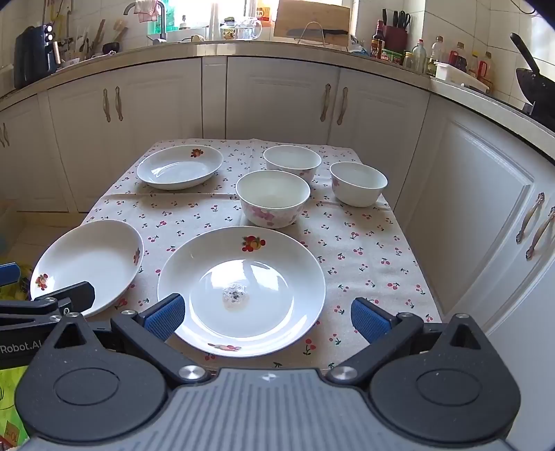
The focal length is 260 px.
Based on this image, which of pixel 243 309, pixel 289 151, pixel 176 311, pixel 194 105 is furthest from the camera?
pixel 194 105

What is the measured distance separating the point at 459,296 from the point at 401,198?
535 millimetres

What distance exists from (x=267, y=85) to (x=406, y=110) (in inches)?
20.56

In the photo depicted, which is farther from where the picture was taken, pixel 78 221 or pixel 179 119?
pixel 78 221

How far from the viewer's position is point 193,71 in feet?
2.368

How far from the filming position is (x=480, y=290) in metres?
0.528

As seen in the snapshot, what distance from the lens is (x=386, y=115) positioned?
80.7cm

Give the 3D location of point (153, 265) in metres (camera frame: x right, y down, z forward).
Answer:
(-0.153, 0.036, 0.317)

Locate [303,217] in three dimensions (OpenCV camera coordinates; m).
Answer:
(0.055, -0.033, 0.413)

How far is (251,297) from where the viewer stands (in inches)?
11.22

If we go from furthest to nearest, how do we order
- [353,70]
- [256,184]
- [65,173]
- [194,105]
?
[65,173] > [194,105] > [353,70] > [256,184]

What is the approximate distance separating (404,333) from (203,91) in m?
0.925

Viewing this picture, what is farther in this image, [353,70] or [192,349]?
[353,70]

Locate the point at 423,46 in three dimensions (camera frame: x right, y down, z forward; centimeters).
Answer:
(67.5, -83.8, 73.8)

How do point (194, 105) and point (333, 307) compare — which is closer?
point (333, 307)

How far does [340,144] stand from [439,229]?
0.475m

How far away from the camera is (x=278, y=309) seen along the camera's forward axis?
0.275 meters

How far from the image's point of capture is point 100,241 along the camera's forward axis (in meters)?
0.326

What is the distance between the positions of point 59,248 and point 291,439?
41.0 centimetres

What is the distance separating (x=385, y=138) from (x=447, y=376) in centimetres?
101.0

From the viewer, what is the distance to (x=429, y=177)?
2.657 feet

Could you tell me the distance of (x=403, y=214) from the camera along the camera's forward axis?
1.015 m

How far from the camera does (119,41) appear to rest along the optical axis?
92.1cm
